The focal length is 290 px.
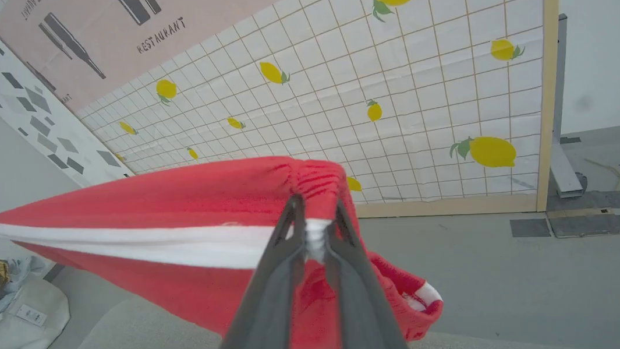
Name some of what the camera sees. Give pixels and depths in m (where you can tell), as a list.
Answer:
- pale bag [27, 327]: 1.056 m
- gathered elastic waistband [310, 177]
- shorts [164, 201]

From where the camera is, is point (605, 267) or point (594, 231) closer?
point (605, 267)

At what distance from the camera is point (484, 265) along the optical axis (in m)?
0.618

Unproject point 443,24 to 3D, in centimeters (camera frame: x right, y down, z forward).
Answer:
(21.4, -24.1, 46.0)

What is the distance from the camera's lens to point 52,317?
1.154 meters

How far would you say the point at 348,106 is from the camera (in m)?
0.619

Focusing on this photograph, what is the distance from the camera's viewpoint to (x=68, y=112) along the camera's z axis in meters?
0.953

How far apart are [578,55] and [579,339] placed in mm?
535

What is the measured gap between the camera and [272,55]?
58.8 centimetres

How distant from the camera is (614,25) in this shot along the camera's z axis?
0.516 metres

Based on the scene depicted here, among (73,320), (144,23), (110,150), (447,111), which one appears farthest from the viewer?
(73,320)

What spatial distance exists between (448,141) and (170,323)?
606 mm

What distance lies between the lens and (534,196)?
0.627m

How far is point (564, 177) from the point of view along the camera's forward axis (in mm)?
607

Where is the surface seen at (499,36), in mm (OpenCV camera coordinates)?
(296, -216, 447)

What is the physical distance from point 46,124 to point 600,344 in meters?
1.667

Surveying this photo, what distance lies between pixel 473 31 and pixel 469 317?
20.48 inches

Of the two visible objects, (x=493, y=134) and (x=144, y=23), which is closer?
(x=493, y=134)
